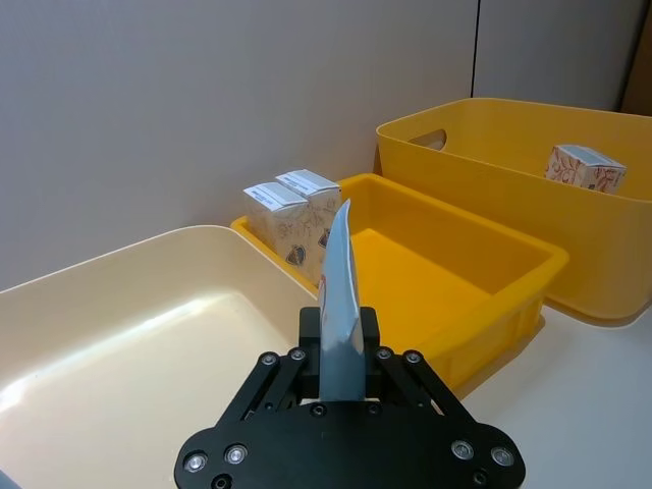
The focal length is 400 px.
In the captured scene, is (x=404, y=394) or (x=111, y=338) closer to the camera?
(x=404, y=394)

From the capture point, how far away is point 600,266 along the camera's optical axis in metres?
0.30

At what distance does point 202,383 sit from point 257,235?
137mm

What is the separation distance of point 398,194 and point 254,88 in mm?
177

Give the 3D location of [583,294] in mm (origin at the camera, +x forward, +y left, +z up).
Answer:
(322, -209, -40)

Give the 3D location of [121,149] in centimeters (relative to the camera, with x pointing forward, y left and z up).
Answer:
(32.2, 16.5, 7.8)

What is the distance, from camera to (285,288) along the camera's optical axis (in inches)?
12.07

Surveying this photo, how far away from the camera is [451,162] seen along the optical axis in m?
0.37

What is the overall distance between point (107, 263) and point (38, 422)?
5.05 inches

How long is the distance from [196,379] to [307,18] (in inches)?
13.06

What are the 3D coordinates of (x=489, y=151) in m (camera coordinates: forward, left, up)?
(0.549, -0.226, 0.131)

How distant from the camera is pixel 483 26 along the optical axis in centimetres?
50.0

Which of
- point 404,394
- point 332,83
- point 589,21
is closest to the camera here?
point 404,394

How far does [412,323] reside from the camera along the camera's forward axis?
351 millimetres

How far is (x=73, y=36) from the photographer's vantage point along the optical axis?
0.28 meters

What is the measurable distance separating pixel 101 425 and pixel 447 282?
315 mm

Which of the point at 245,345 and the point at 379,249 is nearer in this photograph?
the point at 245,345

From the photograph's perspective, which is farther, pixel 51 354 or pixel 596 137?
pixel 596 137

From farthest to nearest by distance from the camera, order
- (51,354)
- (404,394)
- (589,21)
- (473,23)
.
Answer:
(589,21), (473,23), (51,354), (404,394)

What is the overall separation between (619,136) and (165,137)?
1.497 feet

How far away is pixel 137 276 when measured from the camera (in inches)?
14.13

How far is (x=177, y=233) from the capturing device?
0.37 m

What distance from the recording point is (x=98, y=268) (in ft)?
1.11
